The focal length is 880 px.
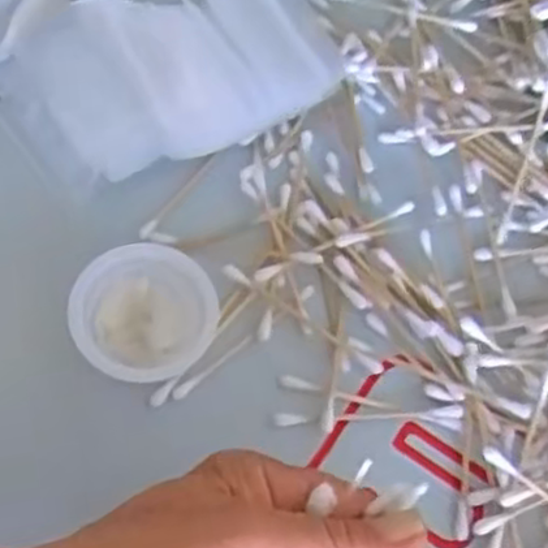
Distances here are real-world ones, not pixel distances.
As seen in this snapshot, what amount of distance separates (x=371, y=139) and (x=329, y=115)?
0.021 meters

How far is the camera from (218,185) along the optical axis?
14.74 inches

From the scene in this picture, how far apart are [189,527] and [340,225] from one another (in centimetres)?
16.8

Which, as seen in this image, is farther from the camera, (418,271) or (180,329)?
(418,271)

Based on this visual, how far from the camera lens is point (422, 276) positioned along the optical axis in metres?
0.364

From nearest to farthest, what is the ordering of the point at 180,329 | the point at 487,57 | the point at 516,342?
the point at 180,329 → the point at 516,342 → the point at 487,57

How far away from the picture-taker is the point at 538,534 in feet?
1.086

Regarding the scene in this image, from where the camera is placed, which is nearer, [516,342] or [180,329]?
[180,329]

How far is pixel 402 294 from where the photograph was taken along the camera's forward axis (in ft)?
1.196

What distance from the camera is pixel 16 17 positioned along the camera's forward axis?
38.8cm

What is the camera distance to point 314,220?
1.224ft

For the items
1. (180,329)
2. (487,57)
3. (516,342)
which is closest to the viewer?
(180,329)

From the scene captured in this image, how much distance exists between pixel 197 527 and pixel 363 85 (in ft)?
0.770

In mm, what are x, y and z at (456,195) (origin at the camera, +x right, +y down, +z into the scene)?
(75, -33, 381)

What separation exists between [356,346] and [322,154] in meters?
0.088

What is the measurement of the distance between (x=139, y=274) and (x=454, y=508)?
0.475ft

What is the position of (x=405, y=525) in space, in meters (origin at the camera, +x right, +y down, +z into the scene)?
(0.037, 0.072, 0.261)

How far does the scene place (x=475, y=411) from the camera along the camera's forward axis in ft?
1.120

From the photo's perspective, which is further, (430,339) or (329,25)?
(329,25)

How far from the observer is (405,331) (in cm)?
35.9

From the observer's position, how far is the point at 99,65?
368 millimetres

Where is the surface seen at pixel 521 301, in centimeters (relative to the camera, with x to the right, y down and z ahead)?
(9.8, 1.1, 37.0)

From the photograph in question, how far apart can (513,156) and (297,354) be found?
0.126 meters
